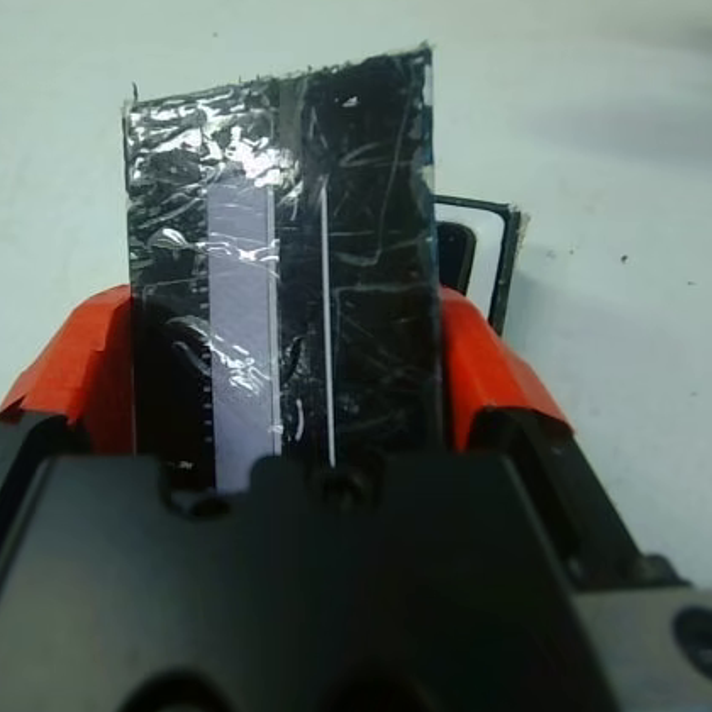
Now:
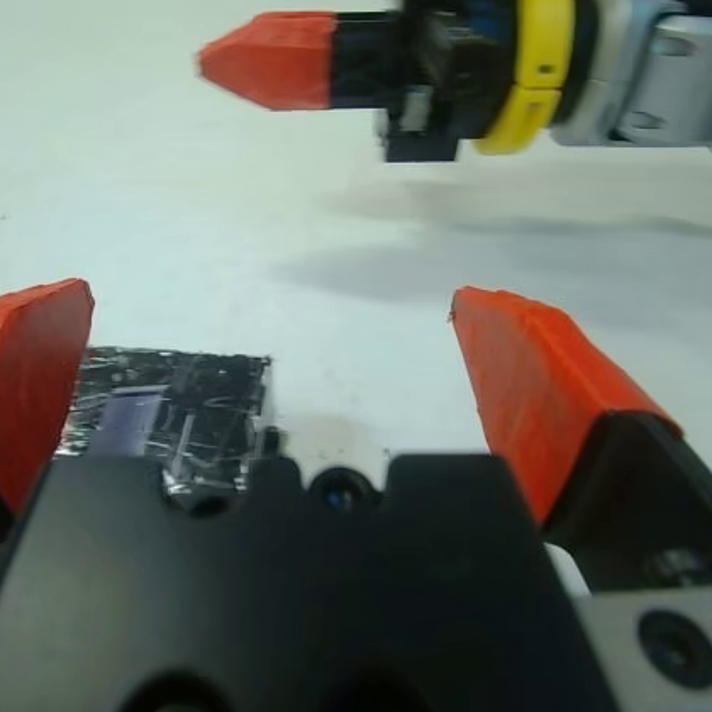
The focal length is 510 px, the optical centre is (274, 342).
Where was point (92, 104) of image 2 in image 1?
out of view
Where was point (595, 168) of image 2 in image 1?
out of view
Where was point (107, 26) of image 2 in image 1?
out of view
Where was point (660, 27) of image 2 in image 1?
out of view
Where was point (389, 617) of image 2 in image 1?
on the gripper
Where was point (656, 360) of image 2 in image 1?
out of view
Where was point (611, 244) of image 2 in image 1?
out of view
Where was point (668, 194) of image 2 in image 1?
out of view
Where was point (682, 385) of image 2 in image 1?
out of view
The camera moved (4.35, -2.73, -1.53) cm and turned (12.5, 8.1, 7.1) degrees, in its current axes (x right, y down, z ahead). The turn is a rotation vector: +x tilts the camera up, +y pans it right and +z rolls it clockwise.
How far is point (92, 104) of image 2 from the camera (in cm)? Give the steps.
In image 1: out of view, so can't triangulate
Depth ≈ 33.2 cm
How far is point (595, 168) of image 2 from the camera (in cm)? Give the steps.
In image 1: out of view, so can't triangulate
Depth ≈ 25.3 cm
